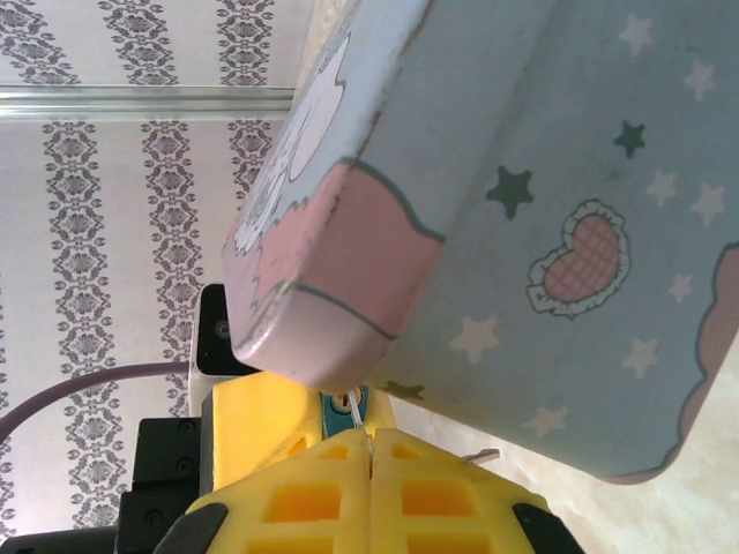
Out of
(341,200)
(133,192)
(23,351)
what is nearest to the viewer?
(341,200)

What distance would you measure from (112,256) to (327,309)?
722 millimetres

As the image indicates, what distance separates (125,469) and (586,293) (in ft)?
2.40

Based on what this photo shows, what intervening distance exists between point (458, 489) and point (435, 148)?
5.1 centimetres

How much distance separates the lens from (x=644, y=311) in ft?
0.25

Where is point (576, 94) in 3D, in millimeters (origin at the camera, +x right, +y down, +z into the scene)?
(31, -28, 68)

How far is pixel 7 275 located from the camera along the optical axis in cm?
63.4

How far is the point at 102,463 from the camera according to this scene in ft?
2.08

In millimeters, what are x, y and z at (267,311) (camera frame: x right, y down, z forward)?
(-14, 4, 63)

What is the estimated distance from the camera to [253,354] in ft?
0.22

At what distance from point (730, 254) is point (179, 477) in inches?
6.72

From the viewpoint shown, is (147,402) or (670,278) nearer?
(670,278)

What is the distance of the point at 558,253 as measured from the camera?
0.230 feet

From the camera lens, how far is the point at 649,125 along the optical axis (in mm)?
72

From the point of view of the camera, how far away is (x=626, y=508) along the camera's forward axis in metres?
0.17

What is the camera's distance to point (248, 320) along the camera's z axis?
0.229ft

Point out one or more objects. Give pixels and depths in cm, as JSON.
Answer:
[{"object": "key", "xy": [356, 413], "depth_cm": 11.2}]

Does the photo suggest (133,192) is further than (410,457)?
Yes
